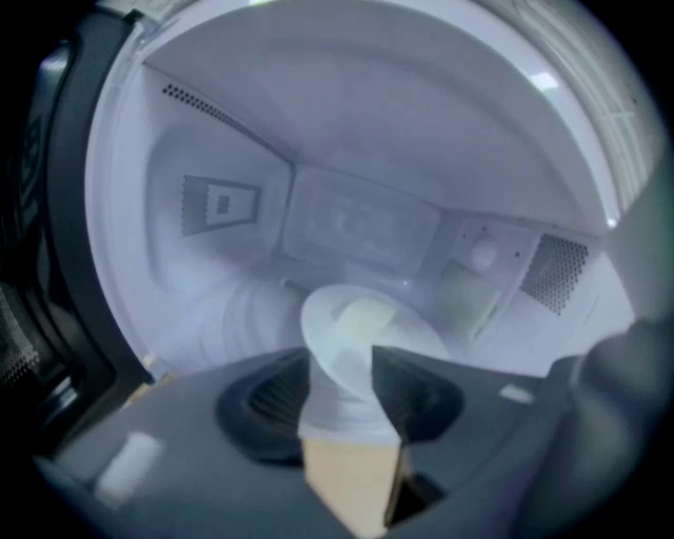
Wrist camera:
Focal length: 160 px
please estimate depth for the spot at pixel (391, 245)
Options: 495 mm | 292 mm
292 mm
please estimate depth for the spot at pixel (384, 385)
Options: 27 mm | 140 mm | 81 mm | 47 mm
81 mm
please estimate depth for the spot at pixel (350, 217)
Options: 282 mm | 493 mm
282 mm
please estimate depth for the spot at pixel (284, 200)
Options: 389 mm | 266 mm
266 mm
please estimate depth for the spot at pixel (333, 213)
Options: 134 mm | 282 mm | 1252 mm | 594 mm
282 mm
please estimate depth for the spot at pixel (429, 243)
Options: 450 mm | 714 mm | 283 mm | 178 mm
283 mm
